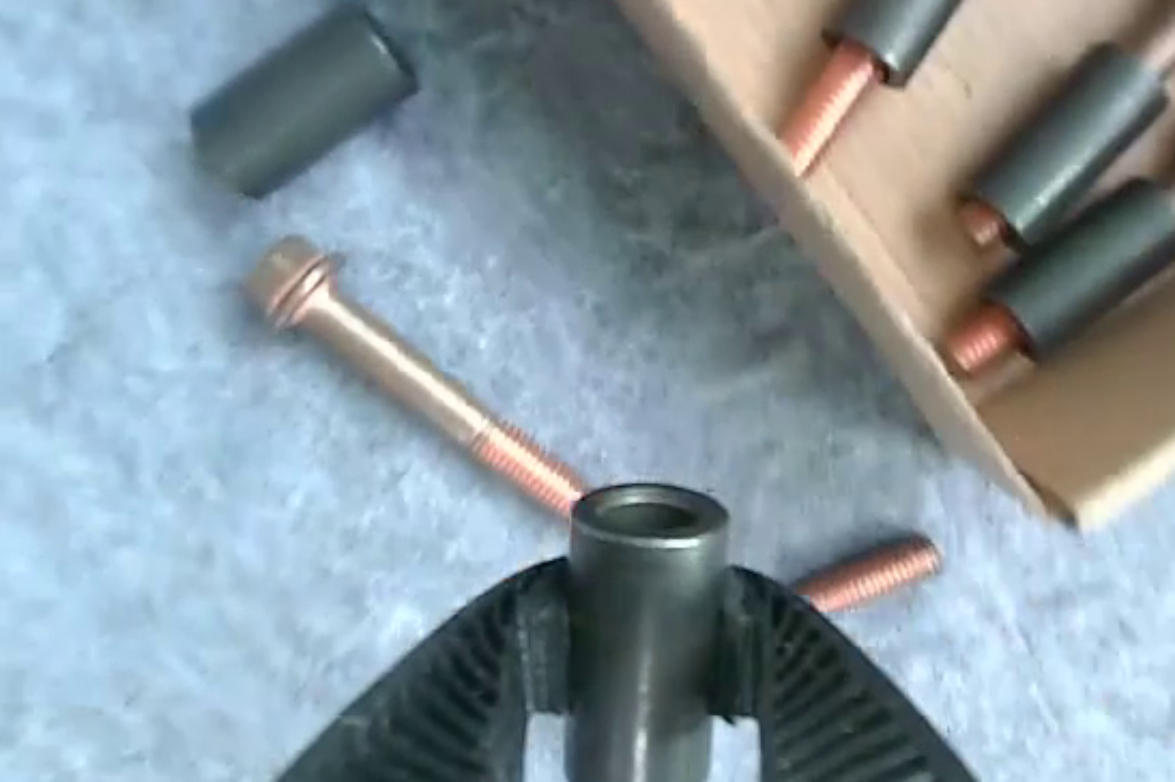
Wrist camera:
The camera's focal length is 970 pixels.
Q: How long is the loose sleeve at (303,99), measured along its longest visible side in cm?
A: about 4 cm
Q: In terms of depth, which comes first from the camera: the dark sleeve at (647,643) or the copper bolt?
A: the dark sleeve
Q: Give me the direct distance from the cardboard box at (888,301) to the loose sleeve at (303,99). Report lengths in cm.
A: about 10 cm
